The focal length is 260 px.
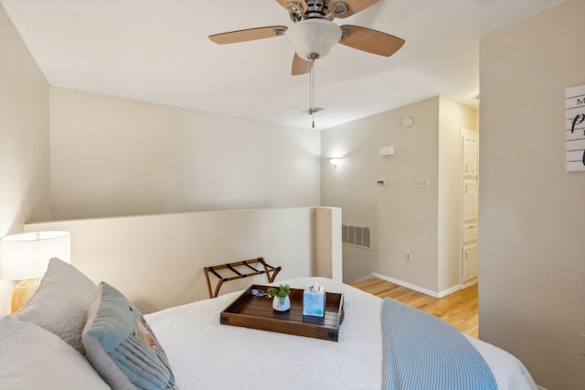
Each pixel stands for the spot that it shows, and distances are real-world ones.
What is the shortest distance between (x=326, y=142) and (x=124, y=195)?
10.8ft

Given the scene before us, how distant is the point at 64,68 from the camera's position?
233 cm

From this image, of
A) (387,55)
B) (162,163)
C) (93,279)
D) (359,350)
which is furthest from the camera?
(162,163)

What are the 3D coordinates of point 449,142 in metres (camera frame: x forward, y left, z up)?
(3.24, -1.96, 0.65)

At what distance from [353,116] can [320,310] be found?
3258mm

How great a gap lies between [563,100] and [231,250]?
305 cm

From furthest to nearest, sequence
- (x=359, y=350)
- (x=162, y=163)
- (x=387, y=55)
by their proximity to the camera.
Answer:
(x=162, y=163), (x=387, y=55), (x=359, y=350)

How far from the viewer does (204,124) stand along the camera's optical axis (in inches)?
143

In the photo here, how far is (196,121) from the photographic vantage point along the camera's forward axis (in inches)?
141

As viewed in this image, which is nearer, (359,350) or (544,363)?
(359,350)

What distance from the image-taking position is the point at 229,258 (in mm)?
3029

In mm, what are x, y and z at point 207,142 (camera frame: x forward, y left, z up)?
(3658, 1207, 749)

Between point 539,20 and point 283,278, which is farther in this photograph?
point 283,278

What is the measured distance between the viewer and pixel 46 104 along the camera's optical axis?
2572 millimetres

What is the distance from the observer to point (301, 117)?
13.2ft

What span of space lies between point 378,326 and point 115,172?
125 inches

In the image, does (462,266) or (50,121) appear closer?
(50,121)

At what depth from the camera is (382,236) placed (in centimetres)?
384

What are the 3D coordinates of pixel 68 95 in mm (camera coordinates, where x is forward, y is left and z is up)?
(2766, 2395, 1064)

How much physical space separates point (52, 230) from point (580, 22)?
3.92m

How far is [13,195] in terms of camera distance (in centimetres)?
173

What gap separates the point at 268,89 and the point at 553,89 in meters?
2.34

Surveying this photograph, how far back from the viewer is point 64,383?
57 centimetres
